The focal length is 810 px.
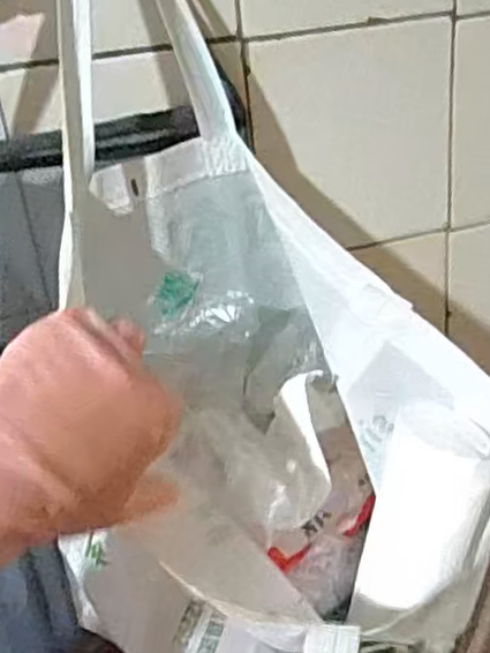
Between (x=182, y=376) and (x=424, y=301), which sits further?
(x=424, y=301)

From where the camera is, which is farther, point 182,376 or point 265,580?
point 182,376

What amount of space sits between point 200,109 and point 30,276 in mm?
153

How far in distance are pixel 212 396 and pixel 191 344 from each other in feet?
0.119

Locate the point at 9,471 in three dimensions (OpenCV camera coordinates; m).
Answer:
(-0.087, 0.054, 0.301)

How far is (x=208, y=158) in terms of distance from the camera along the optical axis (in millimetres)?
505

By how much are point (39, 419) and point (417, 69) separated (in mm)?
395

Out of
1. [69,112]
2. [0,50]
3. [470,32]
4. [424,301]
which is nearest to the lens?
[69,112]

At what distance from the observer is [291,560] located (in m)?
0.503

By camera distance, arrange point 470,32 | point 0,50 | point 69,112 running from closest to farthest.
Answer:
point 69,112, point 0,50, point 470,32

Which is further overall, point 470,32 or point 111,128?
point 470,32

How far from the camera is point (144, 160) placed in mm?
491

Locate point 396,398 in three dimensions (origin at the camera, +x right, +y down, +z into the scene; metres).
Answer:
(0.090, 0.043, 0.470)

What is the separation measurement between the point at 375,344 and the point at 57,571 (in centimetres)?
26.1

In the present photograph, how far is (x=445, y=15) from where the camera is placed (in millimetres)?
563

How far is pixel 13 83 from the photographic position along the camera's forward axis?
1.638ft

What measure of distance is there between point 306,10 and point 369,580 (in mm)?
364

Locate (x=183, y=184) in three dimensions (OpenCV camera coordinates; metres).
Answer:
(-0.037, -0.086, 0.505)

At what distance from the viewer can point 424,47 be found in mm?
574

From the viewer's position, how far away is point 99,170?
1.573 feet

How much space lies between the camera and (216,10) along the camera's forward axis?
1.686ft

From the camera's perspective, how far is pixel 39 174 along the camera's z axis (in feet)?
1.705

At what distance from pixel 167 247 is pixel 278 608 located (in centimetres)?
22.9
